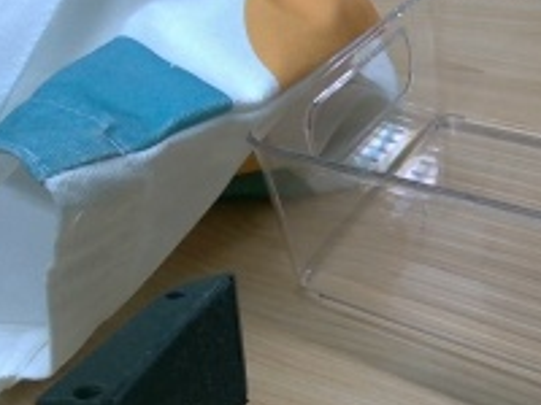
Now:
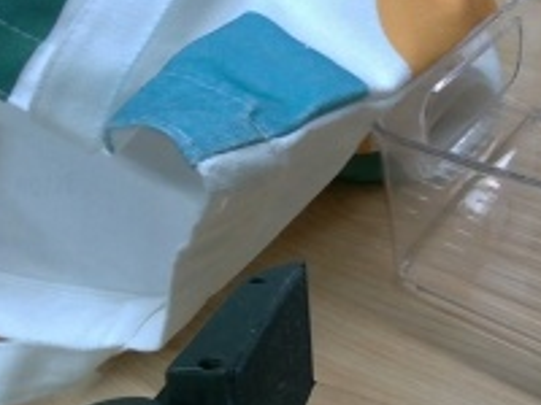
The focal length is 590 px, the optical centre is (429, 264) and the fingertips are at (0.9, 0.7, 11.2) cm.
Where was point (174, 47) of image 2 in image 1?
[45, 75]
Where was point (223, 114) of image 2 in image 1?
[74, 132]
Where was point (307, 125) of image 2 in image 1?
[167, 139]
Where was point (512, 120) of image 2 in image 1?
[414, 128]
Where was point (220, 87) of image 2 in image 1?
[78, 108]
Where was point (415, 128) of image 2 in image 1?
[299, 139]
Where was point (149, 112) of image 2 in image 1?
[1, 135]
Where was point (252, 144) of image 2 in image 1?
[105, 159]
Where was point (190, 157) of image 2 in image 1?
[37, 175]
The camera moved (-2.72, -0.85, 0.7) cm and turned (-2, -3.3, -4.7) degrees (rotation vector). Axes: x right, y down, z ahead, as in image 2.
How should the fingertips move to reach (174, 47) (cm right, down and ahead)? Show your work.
Match in image 1: (45, 75)
Lens distortion: small
With the camera's turn undone = (45, 75) rotated by (2, 3.3, 4.7) degrees = (104, 30)
Parallax in x = 104 - 174 = -70 px
Pixels from centre = 104 - 429 = -325 px
Depth = (focal length · move right - pixels from centre · move ahead) / parallax = (590 · (-2.72) - (-325) · 0.7) / (-70) = (-1604.8 - (-227.5)) / (-70) = -1377.3 / (-70) = 19.7 cm
Right of the camera = (x - centre x) · depth / focal length = (174 - 429) · 19.7 / 590 = -8.5 cm
Down from the camera = (y - centre y) · depth / focal length = (47 - 264) · 19.7 / 590 = -7.2 cm
Offset = (right, down, depth) - fingertips = (-8.5, -7.2, 19.7) - (0.9, 0.7, 11.2) = (-9.4, -7.9, 8.5) cm
Between the fingers? no
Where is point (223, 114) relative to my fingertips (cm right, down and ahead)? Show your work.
Match in image 1: (74, 132)
Lens distortion: small
With the camera's turn undone = (74, 132) rotated by (2, 3.3, 4.7) degrees = (128, 88)
Parallax in x = 128 - 223 = -95 px
Pixels from centre = 128 - 429 = -301 px
Depth = (focal length · move right - pixels from centre · move ahead) / parallax = (590 · (-2.72) - (-301) · 0.7) / (-95) = (-1604.8 - (-210.7)) / (-95) = -1394.1 / (-95) = 14.7 cm
Right of the camera = (x - centre x) · depth / focal length = (223 - 429) · 14.7 / 590 = -5.1 cm
Down from the camera = (y - centre y) · depth / focal length = (114 - 264) · 14.7 / 590 = -3.7 cm
Offset = (right, down, depth) - fingertips = (-5.1, -3.7, 14.7) - (0.9, 0.7, 11.2) = (-6.0, -4.4, 3.5) cm
Between the fingers? no
